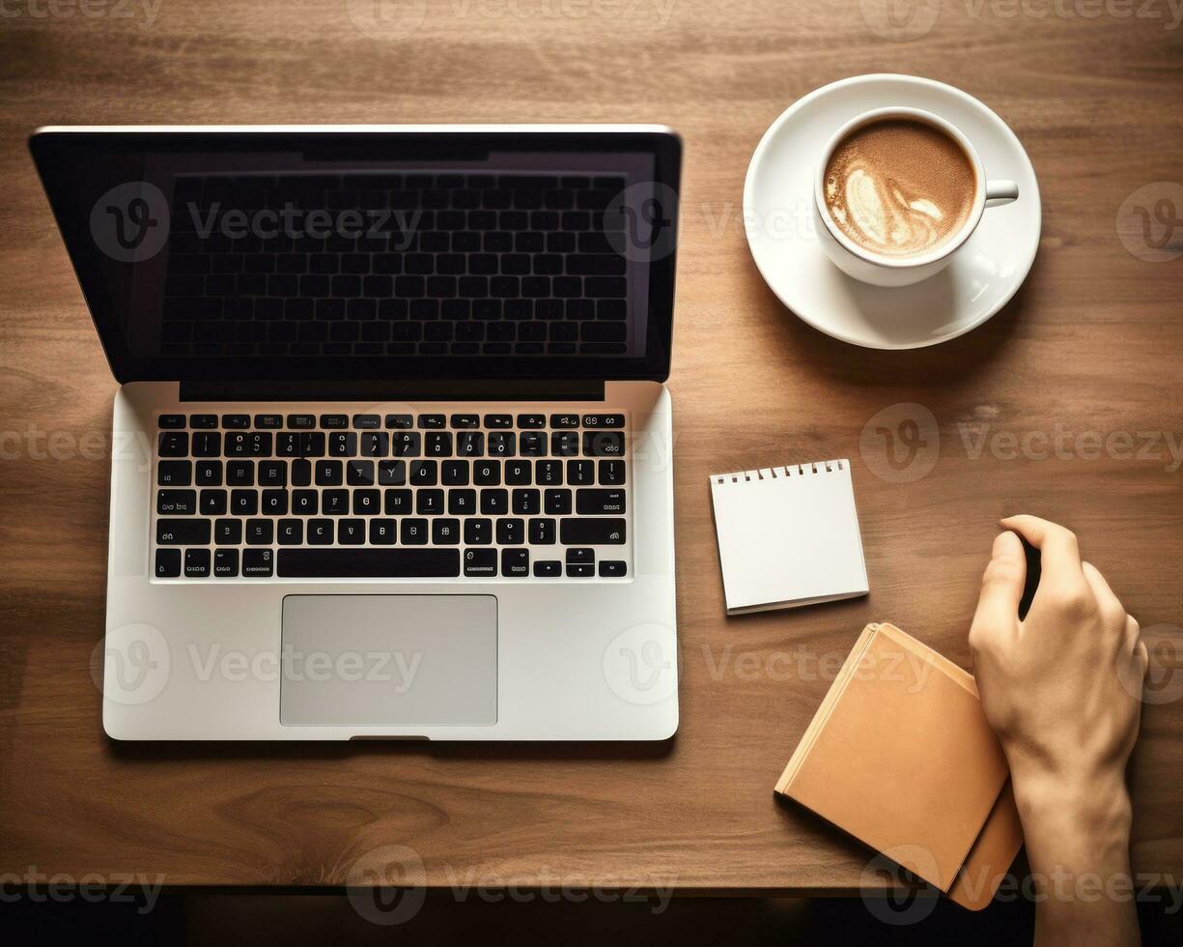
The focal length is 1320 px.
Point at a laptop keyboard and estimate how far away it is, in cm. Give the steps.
Location: (390, 496)
Opposite edges: (156, 496), (625, 496)
Apparent size = 625 - 156 = 469 px
Real size ~ 25.5 cm
Depth = focal length * real size / apparent size = 1320 * 25.5 / 469 = 71.8 cm
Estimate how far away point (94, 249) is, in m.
0.650
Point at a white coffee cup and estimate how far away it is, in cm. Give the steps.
Location: (914, 262)
Opposite edges: (829, 254), (979, 162)
Apparent size = sqrt((979 - 829)**2 + (254 - 162)**2) = 176 px
Real size ~ 9.6 cm
Depth = focal length * real size / apparent size = 1320 * 9.6 / 176 = 72.0 cm
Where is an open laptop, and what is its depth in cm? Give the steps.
Location: (384, 429)
Opposite edges: (262, 130), (508, 736)
Apparent size = sqrt((508 - 262)**2 + (736 - 130)**2) = 654 px
Real size ~ 35.2 cm
Depth = focal length * real size / apparent size = 1320 * 35.2 / 654 = 71.0 cm
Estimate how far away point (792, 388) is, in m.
0.752
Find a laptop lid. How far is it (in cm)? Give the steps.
Location: (371, 248)
Opposite edges: (63, 235), (673, 258)
Apparent size = sqrt((673 - 63)**2 + (258 - 235)**2) = 610 px
Real size ~ 31.0 cm
Depth = focal length * real size / apparent size = 1320 * 31.0 / 610 = 67.1 cm
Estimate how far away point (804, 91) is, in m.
0.775
